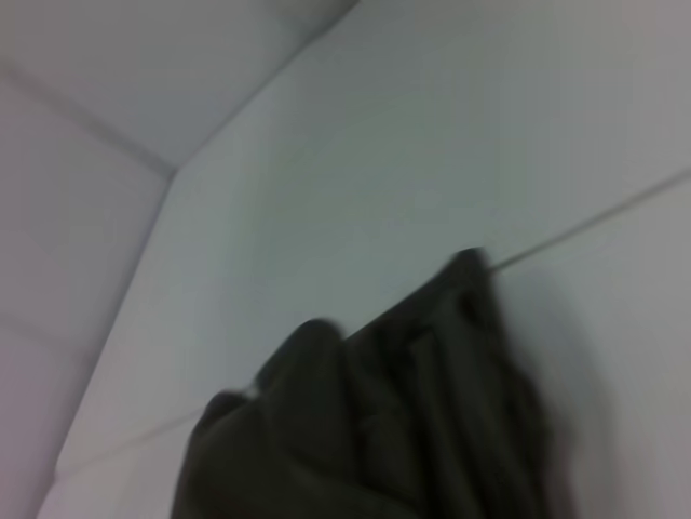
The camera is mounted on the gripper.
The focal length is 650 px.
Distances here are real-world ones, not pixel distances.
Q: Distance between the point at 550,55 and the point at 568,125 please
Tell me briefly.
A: Straight line: 8.5 cm.
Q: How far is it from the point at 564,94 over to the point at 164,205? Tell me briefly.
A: Close to 83.9 cm.
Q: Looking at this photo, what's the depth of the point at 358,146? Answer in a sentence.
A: It's about 65.1 cm away.
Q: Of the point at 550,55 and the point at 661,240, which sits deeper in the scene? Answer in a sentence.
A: I'd go with the point at 550,55.
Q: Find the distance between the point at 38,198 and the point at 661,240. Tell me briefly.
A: ~92.8 cm
